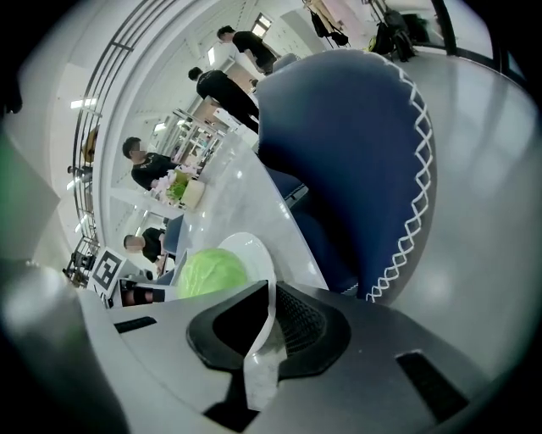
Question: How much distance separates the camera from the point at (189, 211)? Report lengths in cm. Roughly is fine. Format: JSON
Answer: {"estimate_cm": 68}

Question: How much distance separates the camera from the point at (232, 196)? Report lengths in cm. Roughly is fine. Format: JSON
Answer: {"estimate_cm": 26}

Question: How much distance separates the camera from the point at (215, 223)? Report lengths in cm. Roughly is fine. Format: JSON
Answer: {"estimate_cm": 28}

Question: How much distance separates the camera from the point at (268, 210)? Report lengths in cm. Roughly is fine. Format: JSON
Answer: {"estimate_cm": 16}

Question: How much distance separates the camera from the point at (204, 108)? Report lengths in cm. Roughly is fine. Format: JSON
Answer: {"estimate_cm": 375}

